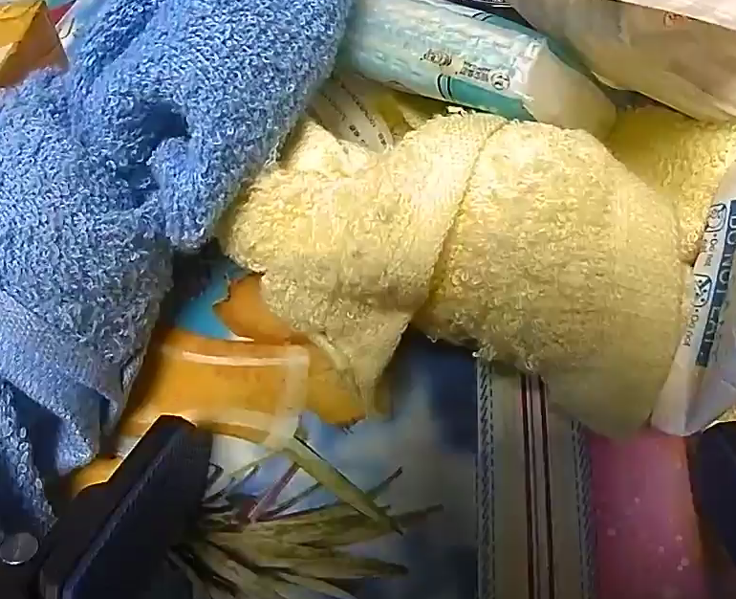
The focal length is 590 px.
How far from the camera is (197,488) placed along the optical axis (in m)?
0.111

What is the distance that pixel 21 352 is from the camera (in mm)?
99

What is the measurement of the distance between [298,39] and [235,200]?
3.3cm

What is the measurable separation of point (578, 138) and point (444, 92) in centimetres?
2.9

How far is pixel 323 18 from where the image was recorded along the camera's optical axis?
0.106 m

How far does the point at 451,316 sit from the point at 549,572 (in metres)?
0.052

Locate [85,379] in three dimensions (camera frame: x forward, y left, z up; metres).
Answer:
(0.106, 0.056, -0.016)

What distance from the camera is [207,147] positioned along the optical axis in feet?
0.318

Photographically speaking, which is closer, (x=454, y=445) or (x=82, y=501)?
(x=82, y=501)

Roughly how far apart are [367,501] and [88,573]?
58mm

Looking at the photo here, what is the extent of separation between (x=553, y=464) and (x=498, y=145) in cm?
6.3

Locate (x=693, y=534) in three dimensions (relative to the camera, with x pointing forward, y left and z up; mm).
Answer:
(98, -63, -48)

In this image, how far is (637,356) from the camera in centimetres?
9.0

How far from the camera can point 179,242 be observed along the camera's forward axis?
0.111 meters

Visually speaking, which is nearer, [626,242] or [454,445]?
[626,242]

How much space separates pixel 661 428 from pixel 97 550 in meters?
0.106

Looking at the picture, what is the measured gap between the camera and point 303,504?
11.3 centimetres

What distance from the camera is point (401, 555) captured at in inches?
4.13

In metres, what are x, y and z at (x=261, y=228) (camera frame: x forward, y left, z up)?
(0.110, 0.020, 0.013)

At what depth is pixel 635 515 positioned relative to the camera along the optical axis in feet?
0.335
